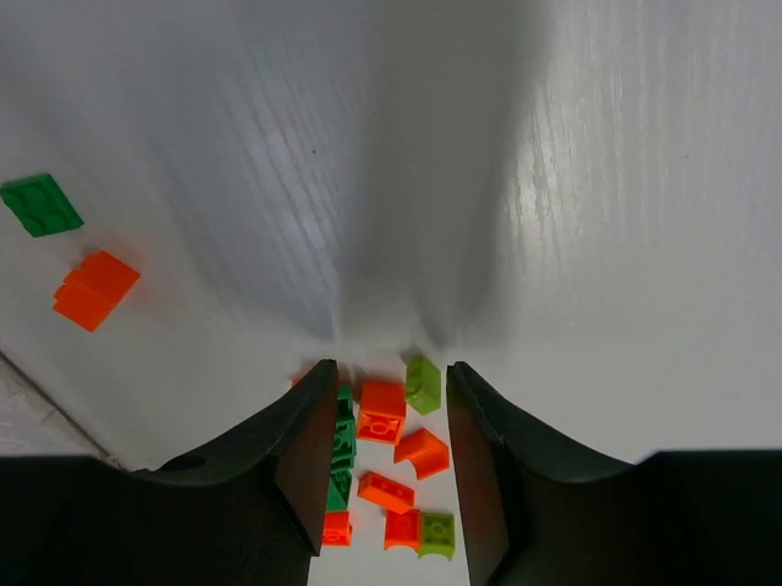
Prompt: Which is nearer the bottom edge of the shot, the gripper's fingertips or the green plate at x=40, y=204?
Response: The gripper's fingertips.

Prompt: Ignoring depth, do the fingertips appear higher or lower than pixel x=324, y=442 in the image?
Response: Higher.

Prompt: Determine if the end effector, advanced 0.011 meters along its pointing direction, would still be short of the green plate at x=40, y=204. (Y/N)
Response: Y.

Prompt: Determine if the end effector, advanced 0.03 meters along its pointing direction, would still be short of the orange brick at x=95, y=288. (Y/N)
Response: N.

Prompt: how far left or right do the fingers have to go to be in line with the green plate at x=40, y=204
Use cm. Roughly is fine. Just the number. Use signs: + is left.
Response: 10

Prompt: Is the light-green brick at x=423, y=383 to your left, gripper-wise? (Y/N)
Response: N.

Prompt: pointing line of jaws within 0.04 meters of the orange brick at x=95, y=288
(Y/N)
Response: N.

